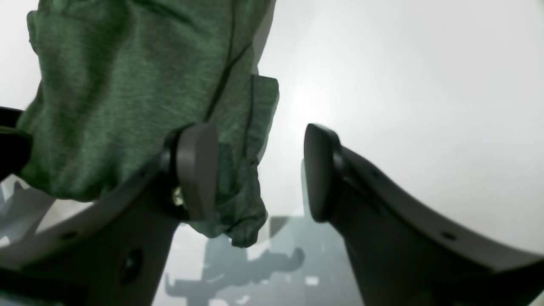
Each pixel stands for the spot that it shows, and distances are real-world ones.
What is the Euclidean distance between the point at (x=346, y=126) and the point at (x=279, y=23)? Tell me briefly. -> Around 10.8 cm.
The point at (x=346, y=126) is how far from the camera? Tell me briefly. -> I'd say 20.0 cm.
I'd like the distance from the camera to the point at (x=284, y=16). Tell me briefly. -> I'd say 20.4 cm.
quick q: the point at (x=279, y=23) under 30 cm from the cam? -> yes
